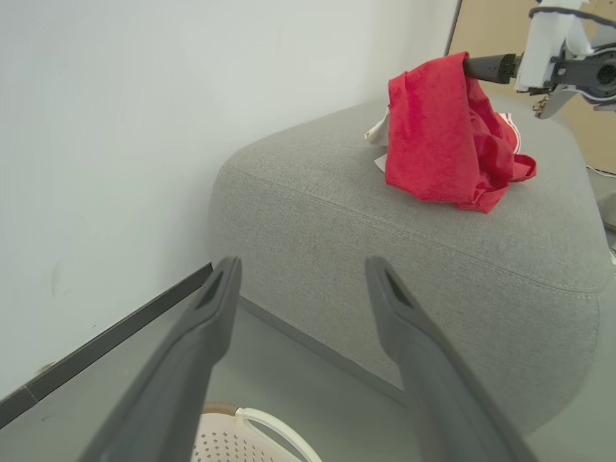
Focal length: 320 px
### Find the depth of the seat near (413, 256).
0.342 m

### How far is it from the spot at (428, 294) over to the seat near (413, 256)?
0.043 m

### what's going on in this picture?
a robot gripper is holding onto some red cloth on a grey padded seat, with another gripper's fingers blurry in the foreground.

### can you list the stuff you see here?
there's a grey padded seat, a red cloth, a white basket with holes, a pale wall with a dark baseboard, a grey floor and some gripper parts.

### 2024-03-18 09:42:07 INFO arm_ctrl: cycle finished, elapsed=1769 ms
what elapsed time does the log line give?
it gives an elapsed time of 1769 ms.

